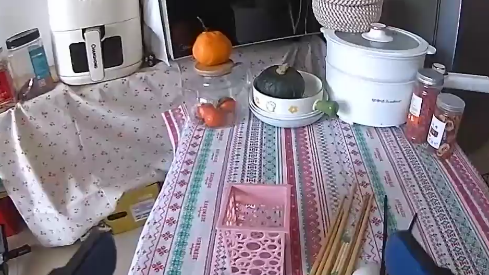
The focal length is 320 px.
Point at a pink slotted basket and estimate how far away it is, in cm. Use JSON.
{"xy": [247, 249], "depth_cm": 34.8}
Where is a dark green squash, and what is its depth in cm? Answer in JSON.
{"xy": [279, 80], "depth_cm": 63.6}
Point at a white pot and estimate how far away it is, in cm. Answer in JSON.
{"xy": [371, 68], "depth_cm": 56.6}
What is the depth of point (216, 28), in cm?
72.4
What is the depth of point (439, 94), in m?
0.523
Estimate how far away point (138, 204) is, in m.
0.814
